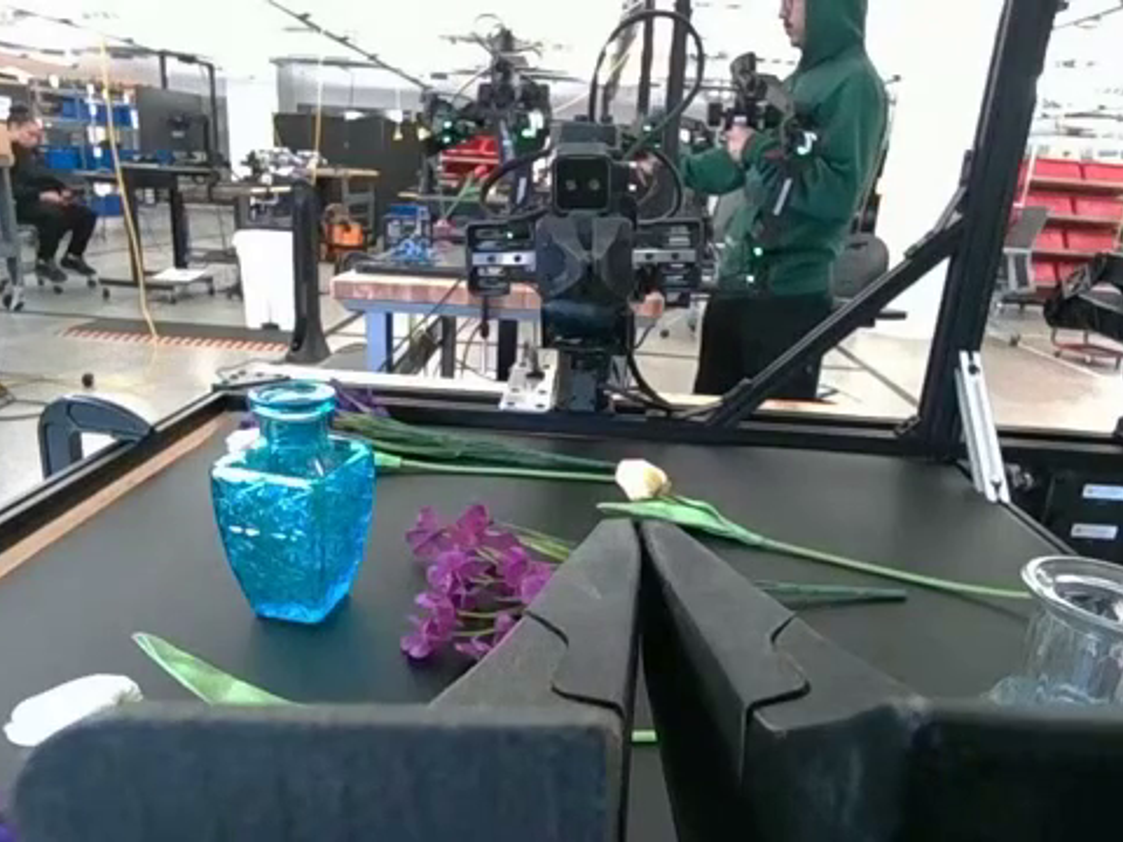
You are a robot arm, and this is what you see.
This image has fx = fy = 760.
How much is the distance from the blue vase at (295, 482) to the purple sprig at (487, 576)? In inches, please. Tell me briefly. 4.8 in or so.
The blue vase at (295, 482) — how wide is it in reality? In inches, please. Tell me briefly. Maybe 3.2 in.
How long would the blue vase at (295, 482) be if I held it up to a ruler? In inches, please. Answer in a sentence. I make the blue vase at (295, 482) about 5.2 in.
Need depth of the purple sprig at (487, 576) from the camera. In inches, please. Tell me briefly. Roughly 17.4 in.
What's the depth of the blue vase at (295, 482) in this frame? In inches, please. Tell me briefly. Somewhere near 15.2 in.
